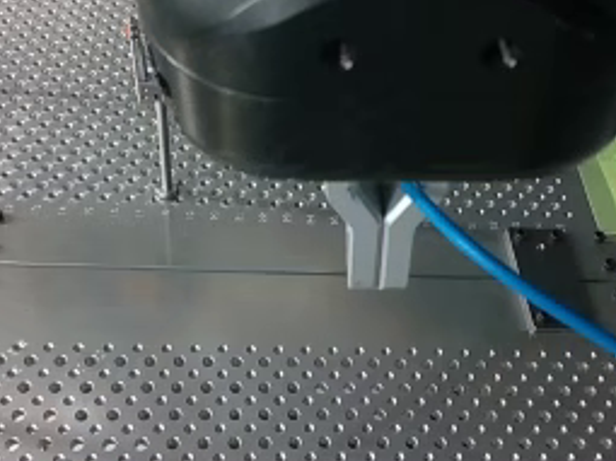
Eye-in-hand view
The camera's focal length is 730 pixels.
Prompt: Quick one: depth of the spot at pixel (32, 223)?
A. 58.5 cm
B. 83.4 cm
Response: A

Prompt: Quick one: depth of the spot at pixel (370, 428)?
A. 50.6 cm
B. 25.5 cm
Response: A

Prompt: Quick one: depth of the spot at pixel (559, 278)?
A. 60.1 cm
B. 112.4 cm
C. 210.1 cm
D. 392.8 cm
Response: A

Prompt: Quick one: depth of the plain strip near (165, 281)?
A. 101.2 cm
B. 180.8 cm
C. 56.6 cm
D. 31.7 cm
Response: C

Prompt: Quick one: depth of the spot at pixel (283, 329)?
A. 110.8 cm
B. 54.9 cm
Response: B

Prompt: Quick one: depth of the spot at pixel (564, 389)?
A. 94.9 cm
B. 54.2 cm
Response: B

